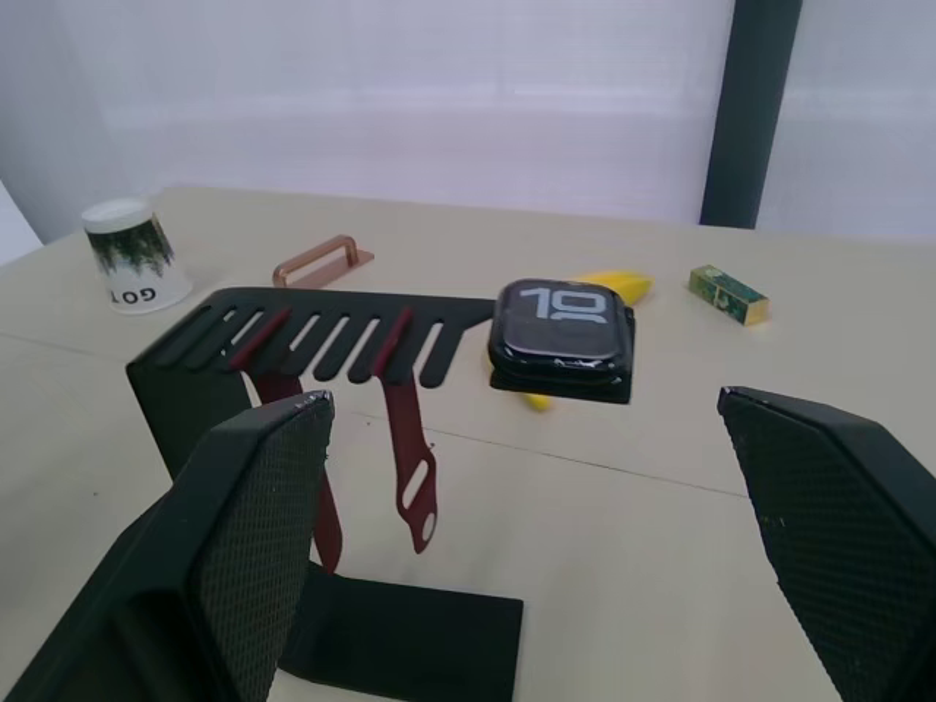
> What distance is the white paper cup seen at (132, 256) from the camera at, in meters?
0.519 meters
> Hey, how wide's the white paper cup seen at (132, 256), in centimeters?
6.8 centimeters
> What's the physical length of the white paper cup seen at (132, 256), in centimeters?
10.8 centimeters
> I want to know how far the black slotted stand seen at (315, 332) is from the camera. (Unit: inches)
7.0 inches
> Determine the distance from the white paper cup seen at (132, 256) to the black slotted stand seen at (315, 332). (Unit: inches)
17.2 inches
